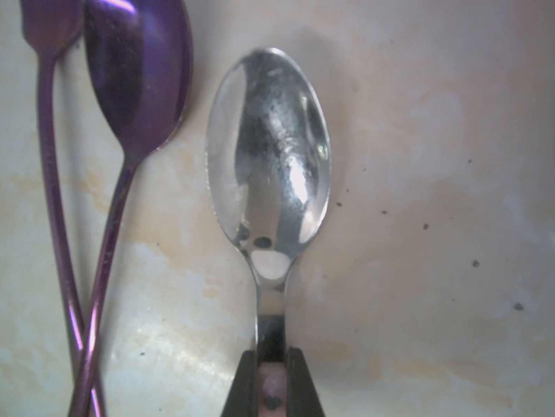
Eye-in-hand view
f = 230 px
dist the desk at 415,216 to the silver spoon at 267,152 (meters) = 0.059
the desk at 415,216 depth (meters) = 0.087
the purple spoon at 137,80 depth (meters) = 0.079
